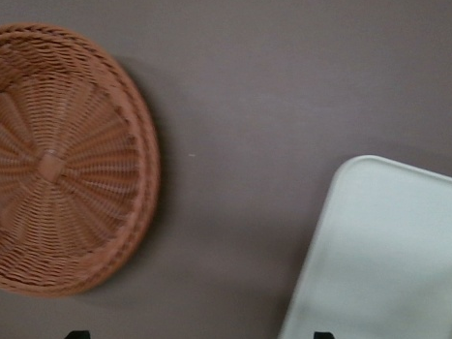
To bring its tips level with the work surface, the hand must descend 10.3 in.
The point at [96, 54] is 2.1 in above the work surface.
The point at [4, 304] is 0.0 in above the work surface.
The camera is 16.2 in above the work surface.
